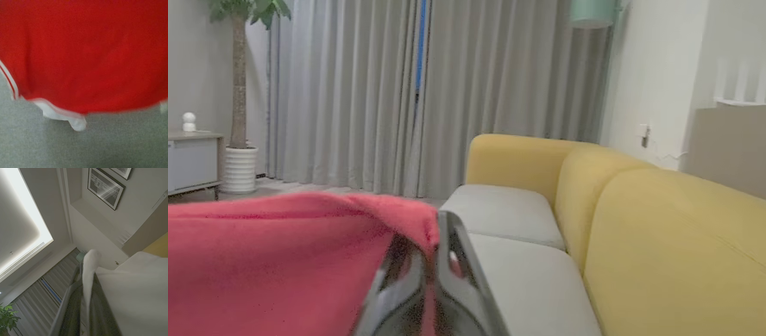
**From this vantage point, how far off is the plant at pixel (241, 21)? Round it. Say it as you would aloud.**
Three hundred six centimetres.

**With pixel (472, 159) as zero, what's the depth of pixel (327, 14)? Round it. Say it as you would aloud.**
Ninety-one centimetres.

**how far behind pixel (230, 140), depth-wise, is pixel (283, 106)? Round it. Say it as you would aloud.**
Fifty-seven centimetres.

